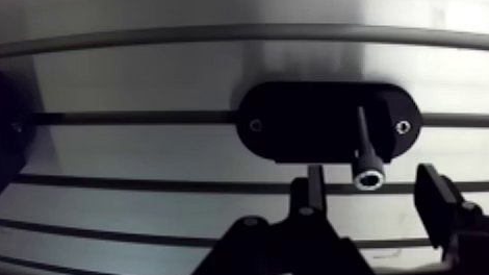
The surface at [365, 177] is fifty millimetres above the tabletop.
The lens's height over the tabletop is two hundred seven millimetres.
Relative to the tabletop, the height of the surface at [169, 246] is zero millimetres.
